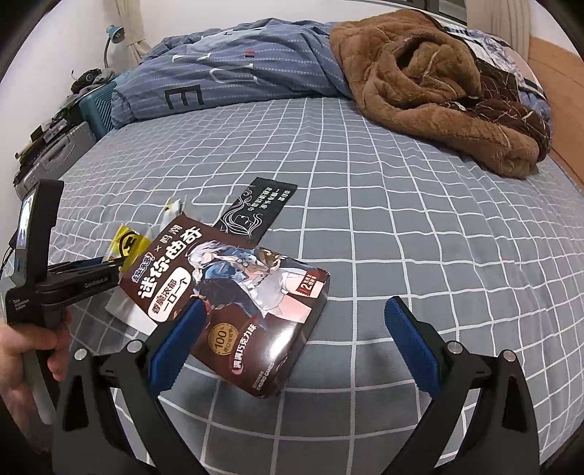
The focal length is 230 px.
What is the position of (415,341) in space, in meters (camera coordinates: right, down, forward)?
(0.048, 0.041, 0.075)

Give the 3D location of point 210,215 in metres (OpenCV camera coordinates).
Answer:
(-0.105, -0.027, 0.254)

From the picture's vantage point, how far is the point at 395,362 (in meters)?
0.14

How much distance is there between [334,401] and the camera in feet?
0.41

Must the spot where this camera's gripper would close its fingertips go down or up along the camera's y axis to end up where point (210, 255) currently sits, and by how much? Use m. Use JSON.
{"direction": "up", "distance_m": 0.024}

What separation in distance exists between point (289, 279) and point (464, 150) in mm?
443

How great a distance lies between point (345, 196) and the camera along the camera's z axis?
0.27m

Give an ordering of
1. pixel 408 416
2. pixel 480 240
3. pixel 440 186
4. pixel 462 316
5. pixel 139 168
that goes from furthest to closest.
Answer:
pixel 139 168, pixel 440 186, pixel 480 240, pixel 462 316, pixel 408 416

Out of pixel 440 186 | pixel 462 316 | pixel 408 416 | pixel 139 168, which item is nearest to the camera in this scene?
pixel 408 416

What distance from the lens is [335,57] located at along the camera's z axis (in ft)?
1.63

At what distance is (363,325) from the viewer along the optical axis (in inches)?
6.41

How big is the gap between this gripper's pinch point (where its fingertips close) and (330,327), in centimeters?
5.3

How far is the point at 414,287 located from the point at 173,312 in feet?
0.64

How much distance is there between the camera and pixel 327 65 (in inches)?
20.26

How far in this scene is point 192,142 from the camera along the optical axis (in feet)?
1.41

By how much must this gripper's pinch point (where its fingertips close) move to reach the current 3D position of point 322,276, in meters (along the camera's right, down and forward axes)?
(0.015, -0.012, 0.013)

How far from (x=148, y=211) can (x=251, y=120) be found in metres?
0.35

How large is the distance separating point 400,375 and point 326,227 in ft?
0.52

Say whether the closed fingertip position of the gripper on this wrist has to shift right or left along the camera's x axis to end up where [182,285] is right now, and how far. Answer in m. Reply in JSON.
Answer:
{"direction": "left", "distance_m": 0.082}

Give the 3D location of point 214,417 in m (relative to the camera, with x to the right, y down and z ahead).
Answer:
(-0.059, 0.128, 0.114)

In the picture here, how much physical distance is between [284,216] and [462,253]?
0.21 m

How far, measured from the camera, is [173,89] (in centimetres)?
56.6

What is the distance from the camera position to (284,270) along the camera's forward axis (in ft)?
0.48

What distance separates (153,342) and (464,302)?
236 mm

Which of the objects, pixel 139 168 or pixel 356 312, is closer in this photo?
pixel 356 312

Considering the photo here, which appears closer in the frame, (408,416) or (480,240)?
(408,416)

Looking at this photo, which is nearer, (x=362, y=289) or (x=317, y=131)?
(x=362, y=289)
